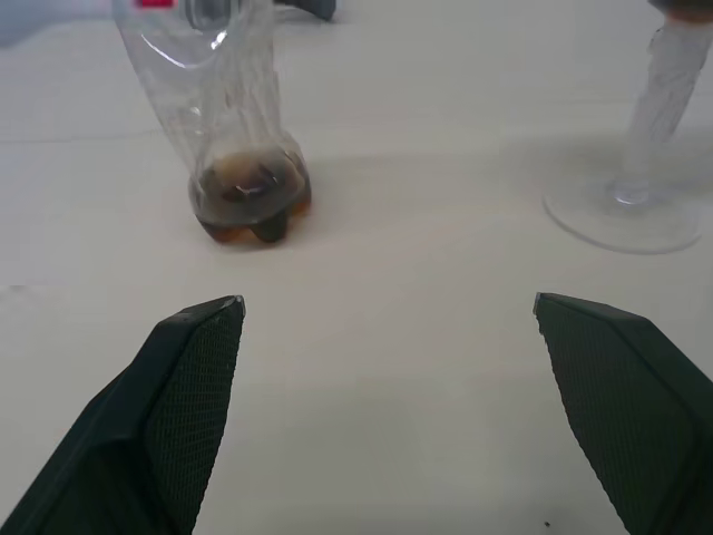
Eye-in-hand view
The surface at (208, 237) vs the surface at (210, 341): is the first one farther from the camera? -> yes
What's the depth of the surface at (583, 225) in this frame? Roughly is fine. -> 22 cm
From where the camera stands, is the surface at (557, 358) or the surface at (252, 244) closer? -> the surface at (557, 358)
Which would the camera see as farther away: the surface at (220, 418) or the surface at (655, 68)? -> the surface at (655, 68)
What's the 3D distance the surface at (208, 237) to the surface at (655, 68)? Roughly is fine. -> 22 cm
